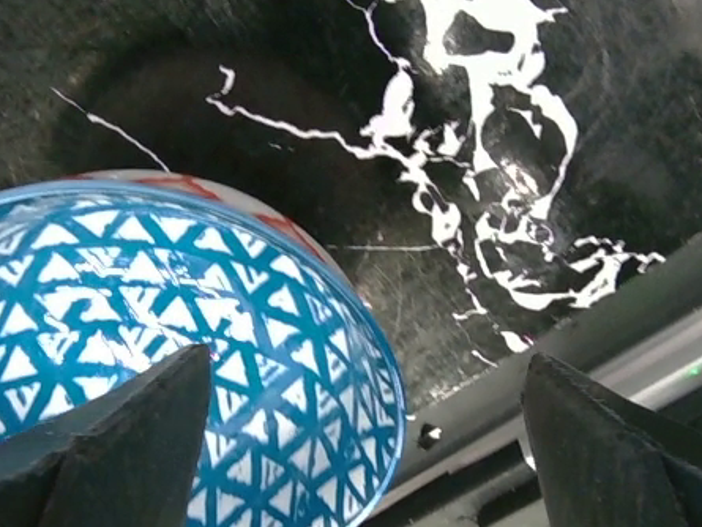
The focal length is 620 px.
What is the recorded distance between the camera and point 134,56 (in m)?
0.155

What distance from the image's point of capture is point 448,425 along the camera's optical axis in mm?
239

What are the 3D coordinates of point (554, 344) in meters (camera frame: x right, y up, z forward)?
(0.072, -0.029, 0.215)

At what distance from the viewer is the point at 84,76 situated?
15.8 cm

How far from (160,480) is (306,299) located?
6.6cm

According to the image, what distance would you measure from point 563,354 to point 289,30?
0.473 ft

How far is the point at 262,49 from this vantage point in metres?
0.155

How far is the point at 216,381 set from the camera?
19.0cm

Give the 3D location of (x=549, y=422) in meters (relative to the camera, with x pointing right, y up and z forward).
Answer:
(0.042, -0.033, 0.127)

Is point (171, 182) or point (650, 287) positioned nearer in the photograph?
point (171, 182)

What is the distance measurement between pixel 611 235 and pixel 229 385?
0.404 feet

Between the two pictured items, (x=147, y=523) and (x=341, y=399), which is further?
(x=341, y=399)

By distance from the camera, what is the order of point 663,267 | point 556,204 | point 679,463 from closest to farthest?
point 679,463
point 556,204
point 663,267

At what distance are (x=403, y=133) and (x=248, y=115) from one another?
41mm

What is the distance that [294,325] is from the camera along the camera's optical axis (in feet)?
0.579

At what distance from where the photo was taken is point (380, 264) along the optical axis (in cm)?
18.4

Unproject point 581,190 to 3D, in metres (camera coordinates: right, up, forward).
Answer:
(0.065, 0.021, 0.173)

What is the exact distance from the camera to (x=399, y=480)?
9.72 inches

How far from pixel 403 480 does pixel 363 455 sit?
10.3 cm

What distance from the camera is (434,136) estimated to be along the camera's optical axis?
0.165m

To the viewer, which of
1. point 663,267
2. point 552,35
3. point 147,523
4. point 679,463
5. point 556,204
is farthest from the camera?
point 663,267

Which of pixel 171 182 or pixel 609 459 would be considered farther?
pixel 171 182
